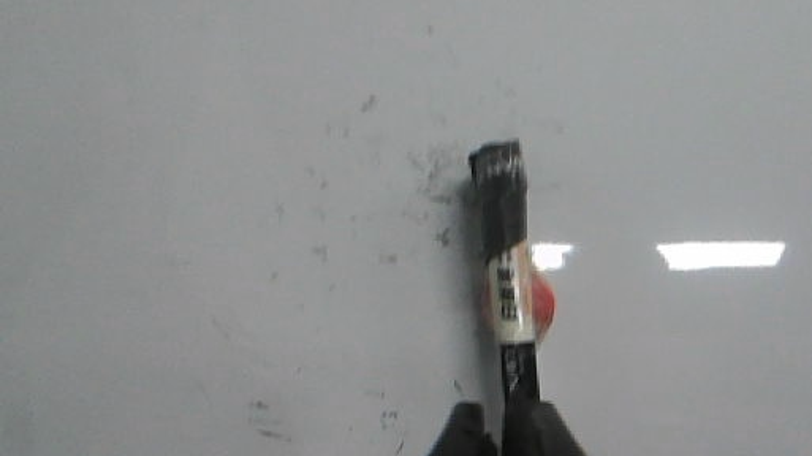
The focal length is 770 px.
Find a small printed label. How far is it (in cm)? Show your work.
Pixel: (508, 276)
Edge pixels: (508, 250), (513, 343)
Size in the image = sqrt((513 - 508)^2 + (343 - 250)^2) = 93 px
Physical size: about 3.6 cm
Depth = focal length * physical size / size in the image = 770 * 3.6 / 93 = 29.8 cm
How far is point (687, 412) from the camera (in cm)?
32.2
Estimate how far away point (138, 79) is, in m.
0.322
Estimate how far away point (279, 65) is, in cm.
32.4
